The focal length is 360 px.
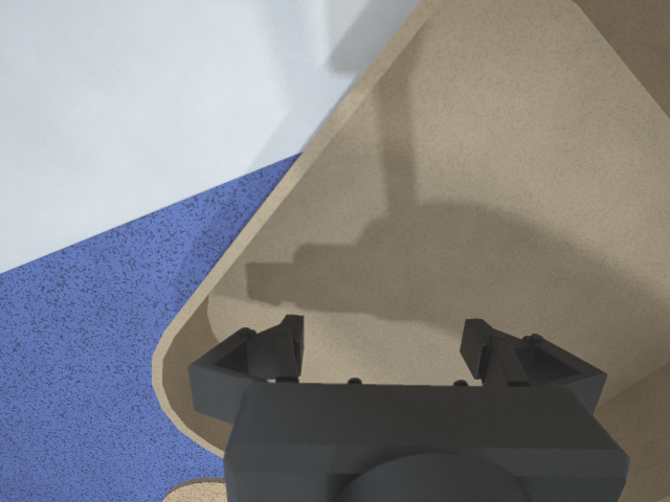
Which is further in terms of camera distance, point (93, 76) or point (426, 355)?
point (426, 355)

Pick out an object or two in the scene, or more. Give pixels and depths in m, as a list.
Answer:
- bin (471, 218): 0.176 m

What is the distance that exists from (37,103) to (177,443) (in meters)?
0.23

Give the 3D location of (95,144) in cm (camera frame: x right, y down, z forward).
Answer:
(-11.7, -5.2, 17.4)

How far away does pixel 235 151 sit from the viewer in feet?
0.57

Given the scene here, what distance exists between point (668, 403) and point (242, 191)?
0.842 ft

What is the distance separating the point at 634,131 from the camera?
15.8 centimetres

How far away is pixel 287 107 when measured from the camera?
0.538 feet

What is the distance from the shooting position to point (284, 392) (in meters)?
0.10

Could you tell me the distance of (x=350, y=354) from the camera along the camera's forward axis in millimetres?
213

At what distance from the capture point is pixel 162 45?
0.16 metres

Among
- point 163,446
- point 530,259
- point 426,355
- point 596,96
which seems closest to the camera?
point 596,96

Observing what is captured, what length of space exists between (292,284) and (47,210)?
13.5 cm

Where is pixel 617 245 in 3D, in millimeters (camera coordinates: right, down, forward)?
(142, -3, 179)

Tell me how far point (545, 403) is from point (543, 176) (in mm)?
109

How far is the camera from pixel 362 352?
0.21 metres

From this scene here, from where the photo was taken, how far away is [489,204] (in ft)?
0.57

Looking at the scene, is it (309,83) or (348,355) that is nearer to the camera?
(309,83)
